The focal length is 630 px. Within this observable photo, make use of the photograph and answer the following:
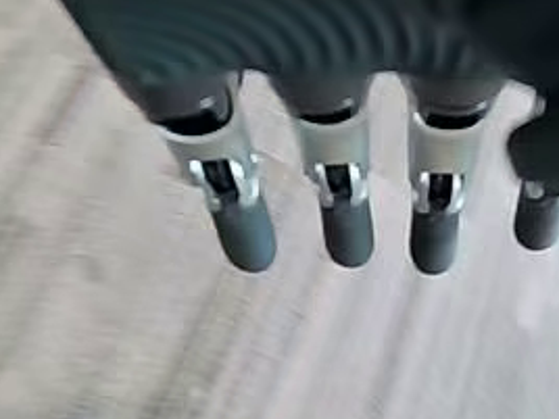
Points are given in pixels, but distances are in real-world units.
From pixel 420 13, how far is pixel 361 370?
1.843 ft

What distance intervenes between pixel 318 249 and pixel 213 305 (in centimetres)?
12.1

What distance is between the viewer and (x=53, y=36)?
0.69m

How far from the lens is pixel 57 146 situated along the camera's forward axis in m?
0.64

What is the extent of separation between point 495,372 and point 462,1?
638 mm

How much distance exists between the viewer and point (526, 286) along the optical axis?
691mm

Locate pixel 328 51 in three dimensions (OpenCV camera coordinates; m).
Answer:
(0.007, -0.020, 0.088)

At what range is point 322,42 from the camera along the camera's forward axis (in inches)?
3.39

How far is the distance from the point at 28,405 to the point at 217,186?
0.46 meters

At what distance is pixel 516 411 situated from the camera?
62.3cm

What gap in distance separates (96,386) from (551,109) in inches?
21.38

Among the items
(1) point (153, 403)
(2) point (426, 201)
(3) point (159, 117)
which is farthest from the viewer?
(1) point (153, 403)

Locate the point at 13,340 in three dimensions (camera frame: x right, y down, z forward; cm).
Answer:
(-21.3, 11.1, 55.8)

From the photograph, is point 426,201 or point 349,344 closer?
point 426,201

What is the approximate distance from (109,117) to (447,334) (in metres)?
0.39

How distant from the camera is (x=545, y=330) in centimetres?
67.3

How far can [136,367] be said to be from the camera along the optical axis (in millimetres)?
565

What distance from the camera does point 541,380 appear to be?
64.5 cm

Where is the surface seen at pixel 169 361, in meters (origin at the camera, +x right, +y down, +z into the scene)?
(-0.096, 0.136, 0.573)

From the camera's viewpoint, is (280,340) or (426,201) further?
(280,340)

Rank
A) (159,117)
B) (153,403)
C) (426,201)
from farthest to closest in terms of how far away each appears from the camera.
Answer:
(153,403) → (426,201) → (159,117)

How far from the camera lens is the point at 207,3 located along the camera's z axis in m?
0.09

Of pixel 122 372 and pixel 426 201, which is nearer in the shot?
pixel 426 201
